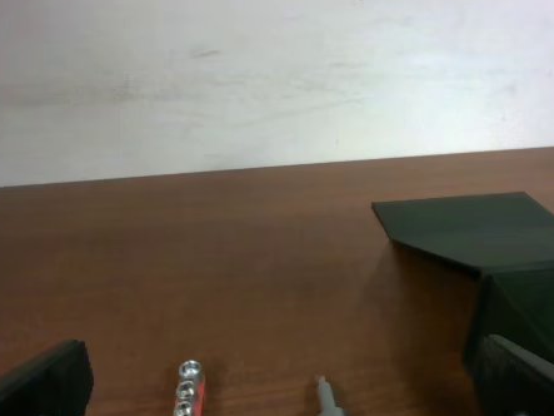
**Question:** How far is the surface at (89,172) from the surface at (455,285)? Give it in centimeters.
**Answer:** I get 52.1 cm.

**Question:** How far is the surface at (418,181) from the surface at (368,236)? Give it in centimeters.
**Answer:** I get 17.0 cm.

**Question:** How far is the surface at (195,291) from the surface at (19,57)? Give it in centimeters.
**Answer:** I get 40.7 cm.

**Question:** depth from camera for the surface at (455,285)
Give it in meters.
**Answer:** About 0.377 m.

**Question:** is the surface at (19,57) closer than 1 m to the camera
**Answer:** yes

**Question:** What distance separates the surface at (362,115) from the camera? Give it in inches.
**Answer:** Close to 24.4 in.

